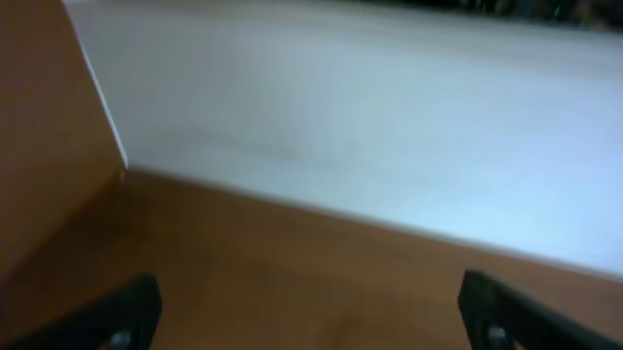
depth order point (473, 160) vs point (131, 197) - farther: Point (131, 197).
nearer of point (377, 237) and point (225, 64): Point (225, 64).
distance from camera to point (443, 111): 478 mm.
